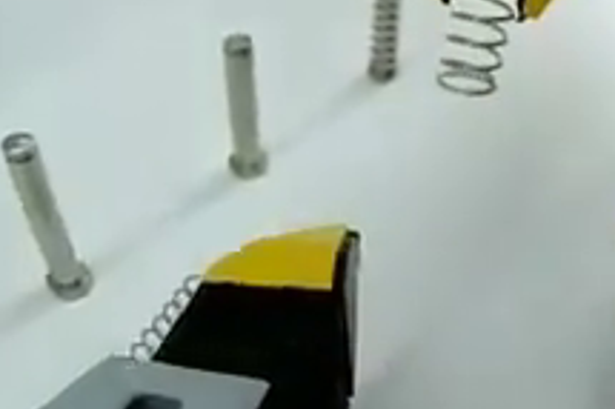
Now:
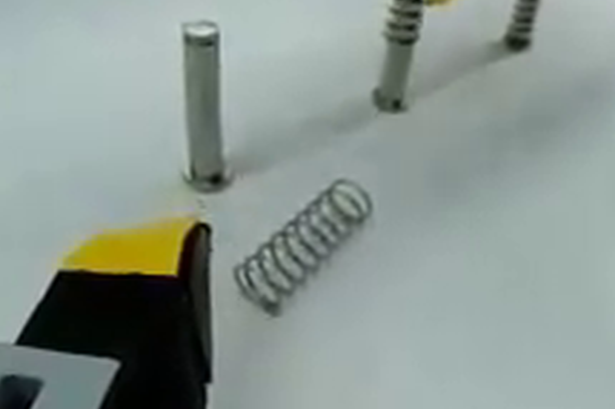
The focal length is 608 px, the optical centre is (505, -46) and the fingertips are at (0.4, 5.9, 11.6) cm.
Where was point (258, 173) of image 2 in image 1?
[123, 267]
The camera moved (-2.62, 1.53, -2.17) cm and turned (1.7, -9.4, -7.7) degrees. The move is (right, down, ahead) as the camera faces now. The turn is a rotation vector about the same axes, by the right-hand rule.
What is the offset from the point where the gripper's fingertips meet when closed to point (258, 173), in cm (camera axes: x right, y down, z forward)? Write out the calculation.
In image 1: (123, 267)
Lens distortion: too large to triangulate
Depth ≈ 18.9 cm
Right of the camera ≈ -8.6 cm
Down from the camera ≈ 7.6 cm
From the fingertips = (right, down, depth) - fingertips = (-8.6, 7.6, 18.9) - (0.4, 5.9, 11.6) = (-9.0, 1.7, 7.3) cm
Between the fingers? no
